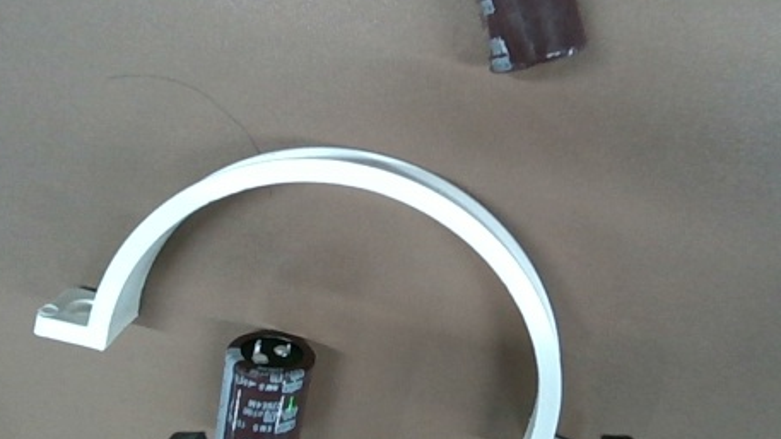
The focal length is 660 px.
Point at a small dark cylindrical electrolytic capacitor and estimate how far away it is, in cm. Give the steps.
Position in the image: (265, 407)
Edge pixels: (221, 400), (301, 415)
Apparent size = √((301 - 221)² + (415 - 400)²) = 81 px
Actual size ≈ 2.8 cm
Distance = focal length × actual size / apparent size = 660 × 2.8 / 81 = 22.8 cm
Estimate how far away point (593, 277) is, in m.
0.230
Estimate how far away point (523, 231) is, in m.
0.226
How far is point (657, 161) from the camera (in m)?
0.217
